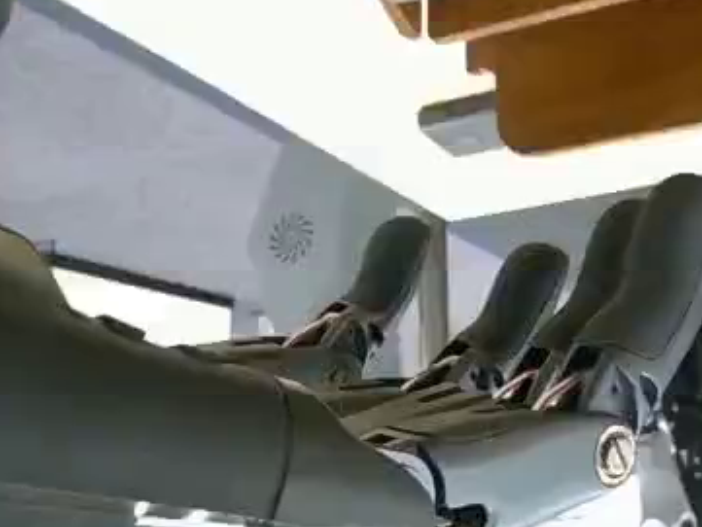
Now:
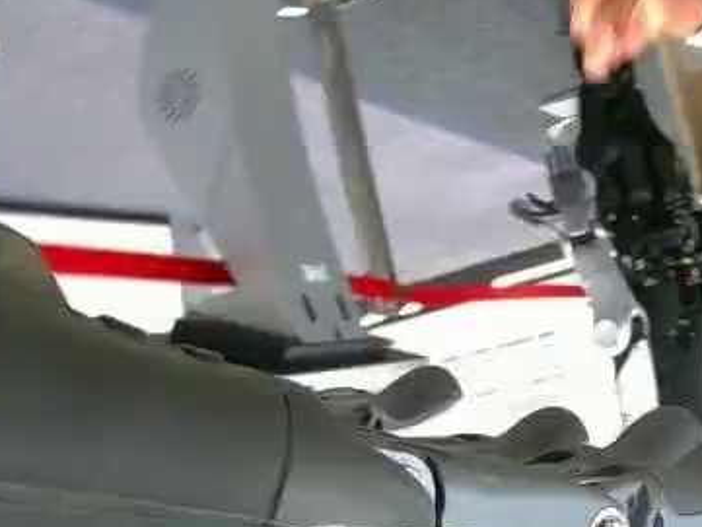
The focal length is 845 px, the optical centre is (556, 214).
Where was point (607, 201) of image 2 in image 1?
[674, 391]
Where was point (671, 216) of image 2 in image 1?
out of view
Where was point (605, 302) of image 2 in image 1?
[656, 499]
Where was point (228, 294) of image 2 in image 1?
hidden
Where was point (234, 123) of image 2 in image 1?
[338, 277]
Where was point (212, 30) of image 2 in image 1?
[335, 183]
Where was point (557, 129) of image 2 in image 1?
hidden
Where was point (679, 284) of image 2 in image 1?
out of view
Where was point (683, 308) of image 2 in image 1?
out of view
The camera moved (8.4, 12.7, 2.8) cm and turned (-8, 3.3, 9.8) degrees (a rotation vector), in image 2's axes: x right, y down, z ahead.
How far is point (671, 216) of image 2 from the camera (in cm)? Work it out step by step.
In image 1: out of view, so can't triangulate
Depth ~ 203.4 cm
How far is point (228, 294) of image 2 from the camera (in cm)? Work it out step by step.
In image 1: hidden, so can't triangulate
Depth ~ 135.7 cm
